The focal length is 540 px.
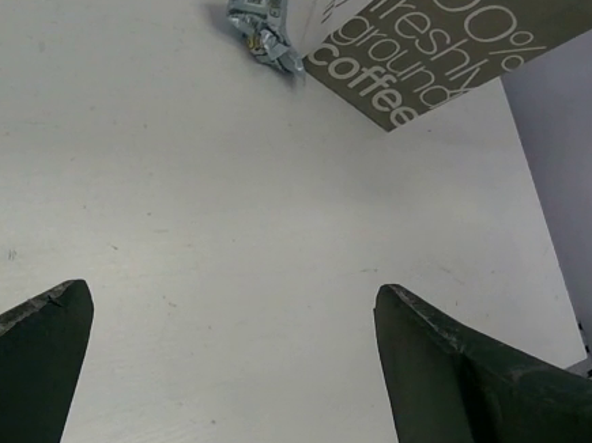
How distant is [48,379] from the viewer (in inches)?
4.54

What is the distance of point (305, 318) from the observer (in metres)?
0.441

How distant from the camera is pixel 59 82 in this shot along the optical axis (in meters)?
0.366

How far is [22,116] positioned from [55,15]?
3.47 inches

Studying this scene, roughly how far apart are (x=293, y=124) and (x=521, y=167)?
1.240ft

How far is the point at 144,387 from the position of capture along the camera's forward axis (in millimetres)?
344

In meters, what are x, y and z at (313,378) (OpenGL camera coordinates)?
(0.014, -0.126, -0.429)

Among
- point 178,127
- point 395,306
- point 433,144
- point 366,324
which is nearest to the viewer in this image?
point 395,306

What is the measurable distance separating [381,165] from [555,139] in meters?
0.349

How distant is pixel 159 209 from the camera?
0.387 metres

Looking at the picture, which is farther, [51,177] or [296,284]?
[296,284]

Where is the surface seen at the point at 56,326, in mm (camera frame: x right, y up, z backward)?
(-56, -25, -120)

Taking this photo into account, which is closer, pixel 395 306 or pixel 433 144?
pixel 395 306

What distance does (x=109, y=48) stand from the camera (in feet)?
1.308

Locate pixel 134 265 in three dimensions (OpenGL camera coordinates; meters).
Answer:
(-0.113, -0.031, -0.363)

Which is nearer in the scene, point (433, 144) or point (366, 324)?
point (366, 324)

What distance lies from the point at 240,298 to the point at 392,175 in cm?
23.2

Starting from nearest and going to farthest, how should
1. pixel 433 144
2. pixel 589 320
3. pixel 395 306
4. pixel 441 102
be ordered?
pixel 395 306 → pixel 441 102 → pixel 433 144 → pixel 589 320

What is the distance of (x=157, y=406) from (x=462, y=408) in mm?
297

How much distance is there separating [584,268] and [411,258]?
34.9 centimetres

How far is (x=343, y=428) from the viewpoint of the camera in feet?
1.424

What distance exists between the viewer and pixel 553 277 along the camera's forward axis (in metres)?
0.697

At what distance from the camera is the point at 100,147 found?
0.372 m
